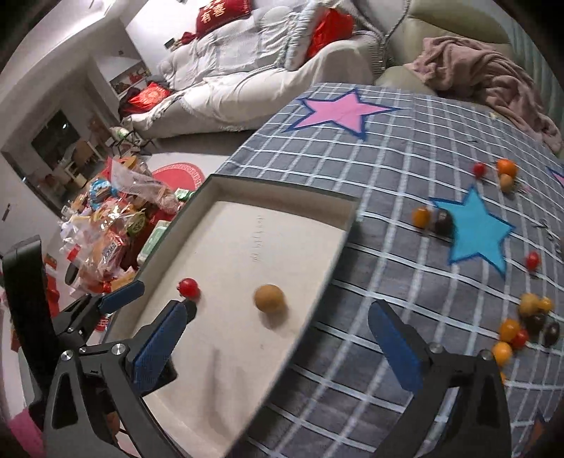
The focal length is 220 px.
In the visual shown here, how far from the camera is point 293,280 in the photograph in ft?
0.672

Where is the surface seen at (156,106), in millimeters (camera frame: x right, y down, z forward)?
(-1245, -1384, 1671)

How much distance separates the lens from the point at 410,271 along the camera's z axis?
175 millimetres

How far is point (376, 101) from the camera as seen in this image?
354 millimetres

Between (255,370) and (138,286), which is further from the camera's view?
(138,286)

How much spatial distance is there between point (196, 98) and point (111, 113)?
3779mm

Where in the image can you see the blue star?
(479, 229)

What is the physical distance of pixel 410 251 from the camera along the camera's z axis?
185mm

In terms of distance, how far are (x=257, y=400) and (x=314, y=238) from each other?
0.552ft

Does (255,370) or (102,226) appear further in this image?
(102,226)

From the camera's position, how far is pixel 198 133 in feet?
6.071

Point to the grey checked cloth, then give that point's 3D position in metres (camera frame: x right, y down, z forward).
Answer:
[370, 176], at (0.119, -0.082, 0.250)

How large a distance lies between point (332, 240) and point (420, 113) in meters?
0.342

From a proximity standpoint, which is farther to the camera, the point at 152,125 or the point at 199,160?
the point at 152,125

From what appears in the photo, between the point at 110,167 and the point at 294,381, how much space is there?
72.5 cm

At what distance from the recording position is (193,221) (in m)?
0.285

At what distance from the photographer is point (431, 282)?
16.2cm

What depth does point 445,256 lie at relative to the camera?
0.169 m

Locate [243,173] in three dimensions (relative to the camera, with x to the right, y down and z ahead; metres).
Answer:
(-0.052, -0.105, 0.326)
